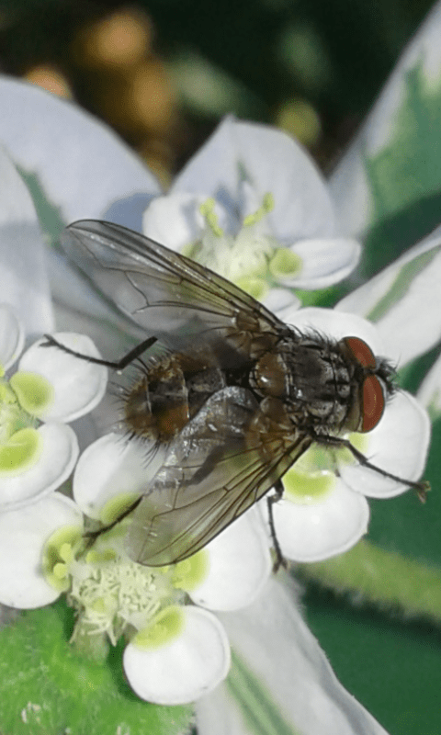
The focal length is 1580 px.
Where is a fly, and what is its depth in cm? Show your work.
Location: (220, 390)
Edges: (91, 220), (278, 556)
Apparent size = √((278 - 91)² + (556 - 220)²) = 385 px
Physical size ≈ 1.3 cm
Depth = focal length · physical size / apparent size = 1580 · 1.3 / 385 = 5.3 cm
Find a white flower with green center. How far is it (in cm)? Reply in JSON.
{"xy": [254, 215], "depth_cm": 5.8}
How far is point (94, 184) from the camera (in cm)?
6.1
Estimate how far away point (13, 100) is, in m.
0.060
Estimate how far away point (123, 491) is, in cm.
5.0
